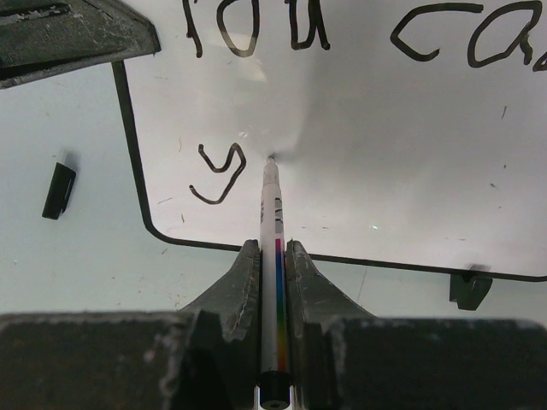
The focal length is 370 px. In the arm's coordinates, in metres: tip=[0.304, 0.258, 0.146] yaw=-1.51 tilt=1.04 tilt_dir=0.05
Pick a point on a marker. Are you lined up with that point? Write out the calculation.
Marker: at (275, 380)
Spot straight below the gripper: (276, 249)
Gap right in the picture ≈ -0.001 m
Gap up in the picture ≈ -0.033 m
Picture right, in the arm's axes = (cos(yaw), sin(yaw)) = (cos(-1.51), sin(-1.51)) = (0.061, -0.998)
Picture up, in the arm's axes = (-sin(yaw), cos(yaw)) = (0.998, 0.061)
Move = gap right × picture right + gap up × picture up = -0.001 × (0.061, -0.998) + (-0.033) × (0.998, 0.061) = (-0.033, -0.001) m
Target = tip + move = (0.304, 0.258) + (-0.033, -0.001) = (0.271, 0.257) m
Distance to move = √((-0.033)² + (-0.001)²) = 0.033 m
Lined up (within 0.02 m)? 0.033 ≥ 0.02, so no
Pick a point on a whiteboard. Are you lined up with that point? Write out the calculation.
Whiteboard: at (446, 132)
Spot straight below the gripper: (276, 249)
Gap right in the picture ≈ 0.087 m
Gap up in the picture ≈ 0.061 m
Picture right, in the arm's axes = (cos(yaw), sin(yaw)) = (cos(-1.51), sin(-1.51)) = (0.061, -0.998)
Picture up, in the arm's axes = (-sin(yaw), cos(yaw)) = (0.998, 0.061)
Move = gap right × picture right + gap up × picture up = 0.087 × (0.061, -0.998) + 0.061 × (0.998, 0.061) = (0.066, -0.083) m
Target = tip + move = (0.304, 0.258) + (0.066, -0.083) = (0.370, 0.175) m
Distance to move = √(0.066² + (-0.083)²) = 0.106 m
Lined up (within 0.02 m)? 0.106 ≥ 0.02, so no
